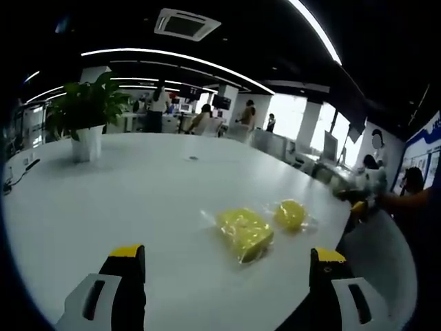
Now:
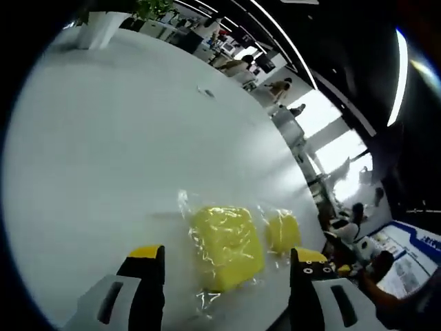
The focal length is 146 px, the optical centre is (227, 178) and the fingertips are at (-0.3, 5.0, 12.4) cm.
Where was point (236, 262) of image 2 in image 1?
[251, 233]
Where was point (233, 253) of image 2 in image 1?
[246, 229]
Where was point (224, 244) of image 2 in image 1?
[238, 226]
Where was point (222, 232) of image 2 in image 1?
[236, 221]
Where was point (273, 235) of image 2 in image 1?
[281, 218]
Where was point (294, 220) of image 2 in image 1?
[296, 203]
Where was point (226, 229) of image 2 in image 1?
[236, 219]
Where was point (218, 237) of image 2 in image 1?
[233, 224]
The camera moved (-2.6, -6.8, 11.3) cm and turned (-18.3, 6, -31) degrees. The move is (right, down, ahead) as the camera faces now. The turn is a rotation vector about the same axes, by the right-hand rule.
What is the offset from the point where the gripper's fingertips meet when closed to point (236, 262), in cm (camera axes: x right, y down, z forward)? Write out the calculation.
Match in image 1: (251, 233)
Lens distortion: large, but it mostly cancels out here
With the camera's turn undone = (251, 233) rotated by (18.3, -6, 31) degrees = (217, 186)
Parallax in y = 186 - 262 = -76 px
Pixels from centre = 186 - 178 = 8 px
Depth = (focal length * move down - pixels from centre * move ahead) / parallax = (146 * (-6.8) - 8 * 11.3) / (-76) = (-992.8 - 90.4) / (-76) = -1083.2 / (-76) = 14.3 cm
Right of the camera ≈ 1.0 cm
Down from the camera ≈ 9.3 cm
From the fingertips = (right, down, depth) - fingertips = (1.0, 9.3, 14.3) - (-0.3, 5.0, 12.4) = (1.3, 4.3, 1.9) cm
Between the fingers? no
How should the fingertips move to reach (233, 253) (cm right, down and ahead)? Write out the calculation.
Match in image 1: (246, 229)
Lens distortion: small
With the camera's turn undone = (246, 229) rotated by (18.3, -6, 31) degrees = (215, 181)
Parallax in y = 181 - 253 = -72 px
Pixels from centre = 181 - 178 = 3 px
Depth = (focal length * move down - pixels from centre * move ahead) / parallax = (146 * (-6.8) - 3 * 11.3) / (-72) = (-992.8 - 33.9) / (-72) = -1026.7 / (-72) = 14.3 cm
Right of the camera ≈ 0.6 cm
Down from the camera ≈ 8.1 cm
From the fingertips = (right, down, depth) - fingertips = (0.6, 8.1, 14.3) - (-0.3, 5.0, 12.4) = (0.9, 3.1, 1.9) cm
Between the fingers? no
